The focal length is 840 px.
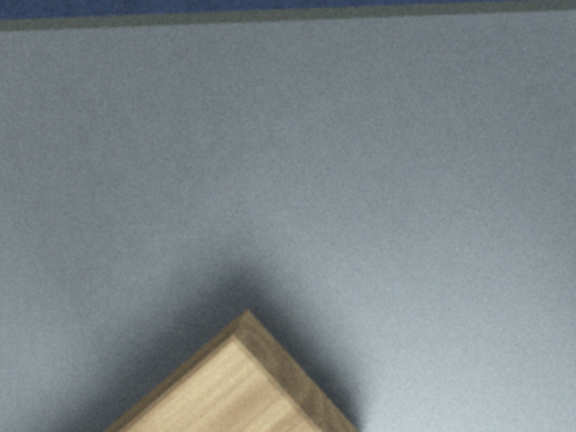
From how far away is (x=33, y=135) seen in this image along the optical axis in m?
0.138

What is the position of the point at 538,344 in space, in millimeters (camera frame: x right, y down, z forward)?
(41, 21, 135)

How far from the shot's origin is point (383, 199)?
0.134 metres

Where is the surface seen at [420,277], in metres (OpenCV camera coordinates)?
(0.021, 0.010, 0.135)

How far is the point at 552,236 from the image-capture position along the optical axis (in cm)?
13.2

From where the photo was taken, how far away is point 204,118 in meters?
0.135

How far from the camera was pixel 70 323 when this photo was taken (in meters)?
0.142

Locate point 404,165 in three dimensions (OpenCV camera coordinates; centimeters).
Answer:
(1.8, -0.8, 13.3)

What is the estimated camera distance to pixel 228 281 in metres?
0.138

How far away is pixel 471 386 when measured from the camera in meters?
0.137

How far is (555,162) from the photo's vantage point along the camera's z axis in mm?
130

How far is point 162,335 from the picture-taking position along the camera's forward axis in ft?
0.462
